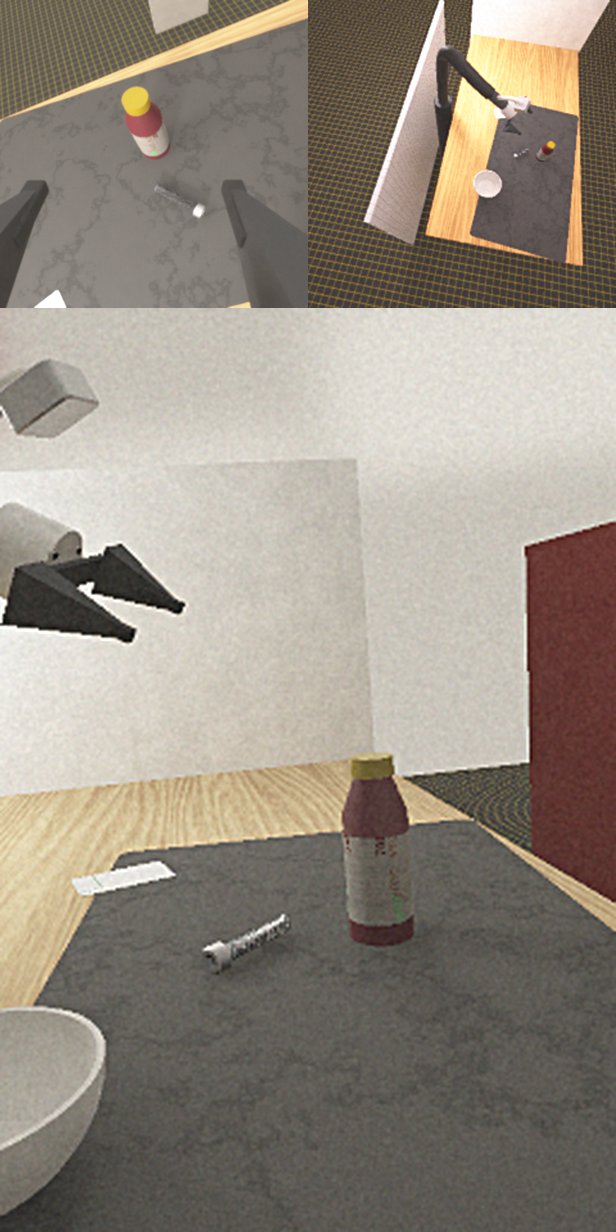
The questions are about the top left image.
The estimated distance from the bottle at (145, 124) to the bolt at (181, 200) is 118 millimetres.
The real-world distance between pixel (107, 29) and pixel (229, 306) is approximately 1893 millimetres.
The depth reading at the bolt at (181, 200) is 328 millimetres.
